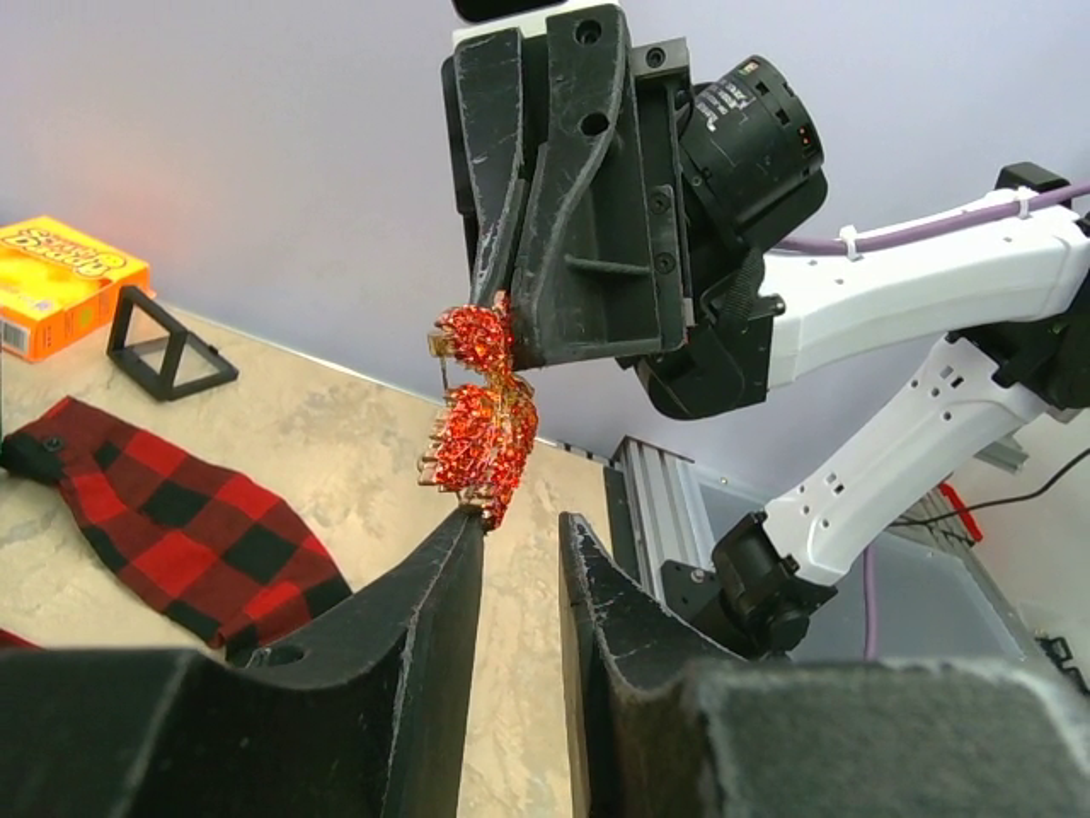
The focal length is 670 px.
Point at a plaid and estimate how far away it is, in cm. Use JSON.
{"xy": [206, 544], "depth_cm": 46.1}
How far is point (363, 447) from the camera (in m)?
0.62
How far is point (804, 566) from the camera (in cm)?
48.2
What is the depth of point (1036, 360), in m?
0.38
